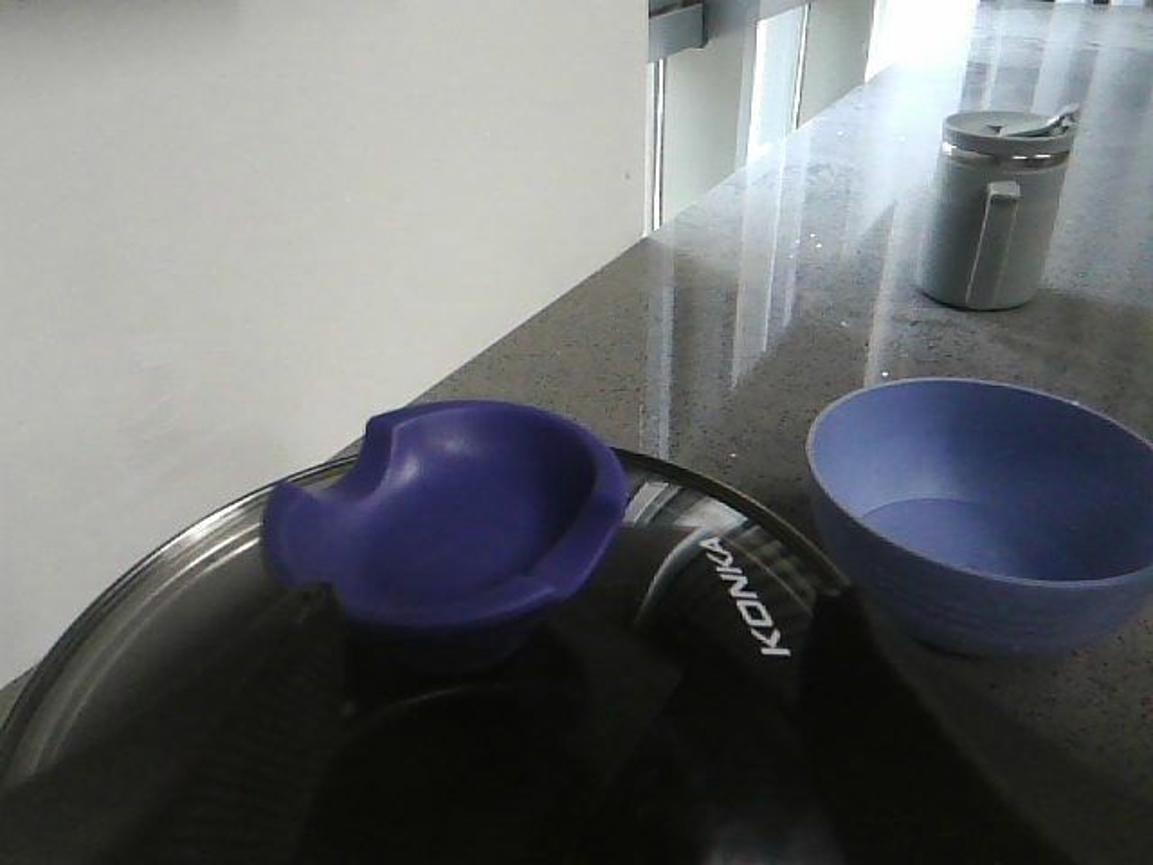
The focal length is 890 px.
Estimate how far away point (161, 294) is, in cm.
38.2
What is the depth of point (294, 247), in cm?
43.9
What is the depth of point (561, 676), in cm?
16.2
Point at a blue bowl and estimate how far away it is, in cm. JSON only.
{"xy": [982, 505], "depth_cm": 44.2}
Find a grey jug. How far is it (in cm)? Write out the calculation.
Position in the image: (1002, 161)
Endpoints: (976, 308), (1012, 112)
Apparent size = √((1012 − 976)² + (308 − 112)²) = 199 px
Physical size ≈ 14.1 cm
Depth = focal length × physical size / apparent size = 890 × 14.1 / 199 = 63.1 cm
